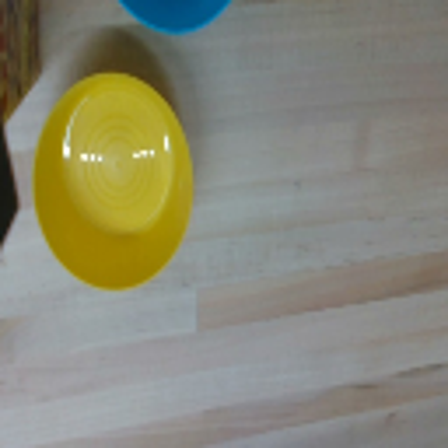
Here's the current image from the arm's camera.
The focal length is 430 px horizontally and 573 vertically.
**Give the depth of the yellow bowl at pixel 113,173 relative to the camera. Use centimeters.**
34.8

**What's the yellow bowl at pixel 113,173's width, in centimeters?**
11.3

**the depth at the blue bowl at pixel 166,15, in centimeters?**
30.2

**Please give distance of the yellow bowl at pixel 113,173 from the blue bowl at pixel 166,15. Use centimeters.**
10.3

